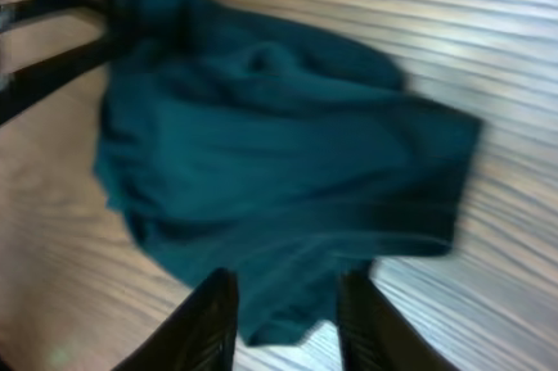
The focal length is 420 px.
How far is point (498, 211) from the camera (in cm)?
21.2
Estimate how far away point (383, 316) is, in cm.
6.8
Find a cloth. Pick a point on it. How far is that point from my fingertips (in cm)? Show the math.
Where the fingertips would meet: at (284, 291), depth: about 9.5 cm
Cloth: at (282, 167), depth: about 24.3 cm
Ahead = object depth - fingertip depth = 24.3 - 9.5 = 14.8 cm
Right of the fingertips: about -0.2 cm
Down from the fingertips: about -1.8 cm
Straight-line distance = sqrt(ahead^2 + right^2 + down^2) = sqrt(14.8^2 + (-0.2)^2 + (-1.8)^2) = 14.9 cm
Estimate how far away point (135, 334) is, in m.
0.330
